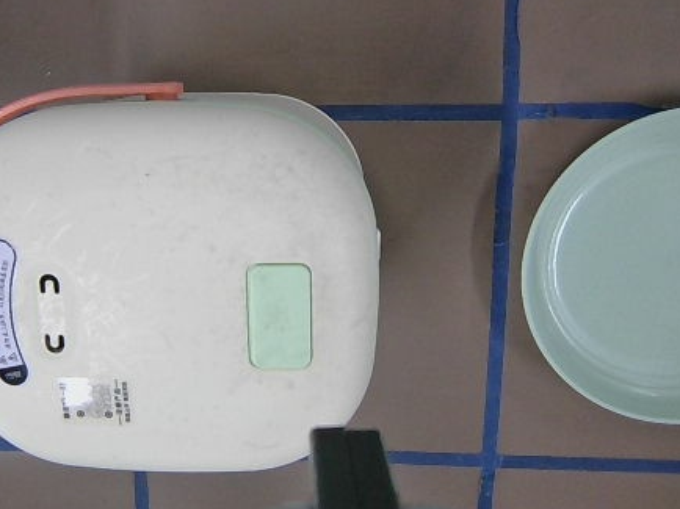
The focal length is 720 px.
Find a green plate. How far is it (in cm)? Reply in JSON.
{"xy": [655, 267], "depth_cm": 45.5}
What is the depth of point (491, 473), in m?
0.503
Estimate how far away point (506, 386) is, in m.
0.487
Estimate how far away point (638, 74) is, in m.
0.436
